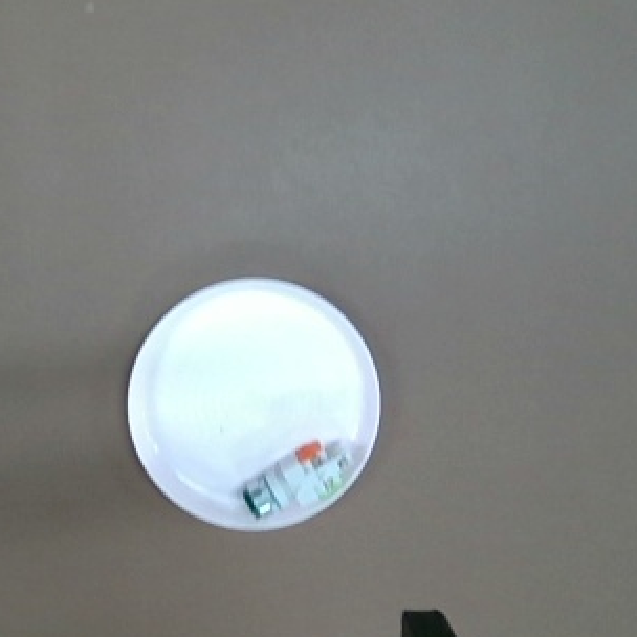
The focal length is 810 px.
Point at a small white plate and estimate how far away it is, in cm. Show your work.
Pixel: (256, 371)
Edge pixels: (128, 404), (380, 404)
Size in the image = 380 - 128 = 252 px
Actual size: about 18.5 cm
Distance = focal length * actual size / size in the image = 810 * 18.5 / 252 = 59.5 cm
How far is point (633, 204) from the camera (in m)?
0.594
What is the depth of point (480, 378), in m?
0.607
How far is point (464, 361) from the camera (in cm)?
60.6
